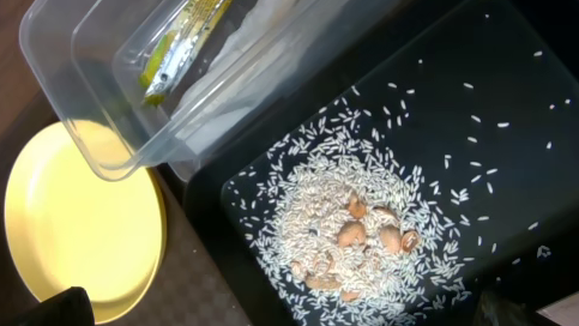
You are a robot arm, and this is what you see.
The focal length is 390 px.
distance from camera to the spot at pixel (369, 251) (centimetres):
28.0
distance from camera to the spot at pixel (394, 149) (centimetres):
27.5
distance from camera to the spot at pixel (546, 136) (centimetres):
24.7
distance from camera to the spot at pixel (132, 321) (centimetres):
34.8
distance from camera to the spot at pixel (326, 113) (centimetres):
29.0
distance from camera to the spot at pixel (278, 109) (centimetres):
29.4
